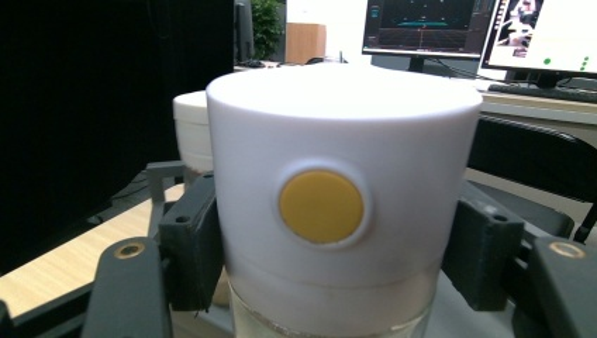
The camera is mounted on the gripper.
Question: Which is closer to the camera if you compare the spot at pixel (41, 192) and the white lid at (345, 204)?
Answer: The white lid at (345, 204)

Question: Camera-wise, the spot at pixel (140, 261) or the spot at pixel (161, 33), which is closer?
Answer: The spot at pixel (140, 261)

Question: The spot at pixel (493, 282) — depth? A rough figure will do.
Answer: ~0.07 metres

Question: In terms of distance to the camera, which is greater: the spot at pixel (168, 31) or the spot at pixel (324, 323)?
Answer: The spot at pixel (168, 31)

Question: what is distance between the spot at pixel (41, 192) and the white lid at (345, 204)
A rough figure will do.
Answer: ~1.42 metres

